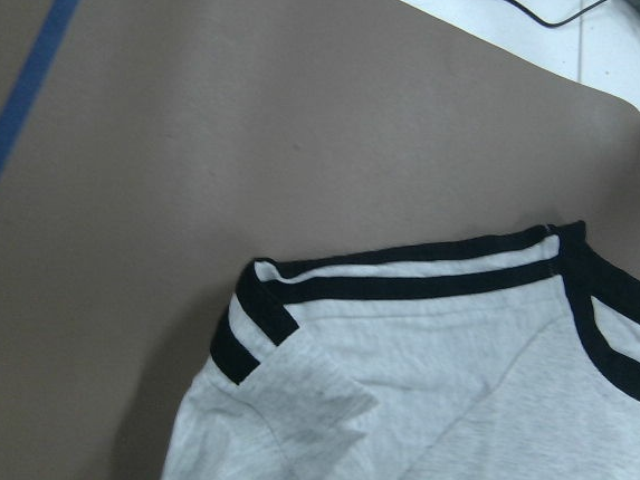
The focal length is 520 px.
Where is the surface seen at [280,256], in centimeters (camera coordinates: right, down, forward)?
(-1.9, 0.8, 24.6)

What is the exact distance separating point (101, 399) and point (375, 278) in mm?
132

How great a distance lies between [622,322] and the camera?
312 millimetres

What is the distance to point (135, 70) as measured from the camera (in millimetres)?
243

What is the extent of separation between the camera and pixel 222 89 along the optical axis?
257 mm

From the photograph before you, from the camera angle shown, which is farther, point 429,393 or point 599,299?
point 599,299

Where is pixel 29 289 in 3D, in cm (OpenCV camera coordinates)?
(-11.4, 2.0, 20.5)

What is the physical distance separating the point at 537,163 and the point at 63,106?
0.263 metres

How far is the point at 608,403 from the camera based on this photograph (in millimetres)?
291

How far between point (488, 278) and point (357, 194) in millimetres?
85

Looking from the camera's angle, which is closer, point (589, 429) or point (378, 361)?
point (378, 361)

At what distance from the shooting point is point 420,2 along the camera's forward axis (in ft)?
1.520

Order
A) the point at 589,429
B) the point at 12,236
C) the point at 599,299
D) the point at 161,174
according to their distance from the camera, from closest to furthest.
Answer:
the point at 12,236, the point at 161,174, the point at 589,429, the point at 599,299

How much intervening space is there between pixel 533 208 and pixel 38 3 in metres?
0.279

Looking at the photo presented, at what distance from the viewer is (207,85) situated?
0.835ft

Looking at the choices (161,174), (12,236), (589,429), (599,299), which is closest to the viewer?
(12,236)

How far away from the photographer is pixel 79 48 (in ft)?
0.777

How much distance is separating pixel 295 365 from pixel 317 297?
42 mm

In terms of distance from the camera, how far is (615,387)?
0.296 metres

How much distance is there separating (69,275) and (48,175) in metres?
0.043

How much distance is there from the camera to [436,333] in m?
0.262

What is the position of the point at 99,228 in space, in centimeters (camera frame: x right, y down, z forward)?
(-9.3, -0.5, 22.0)

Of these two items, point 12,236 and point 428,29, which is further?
point 428,29
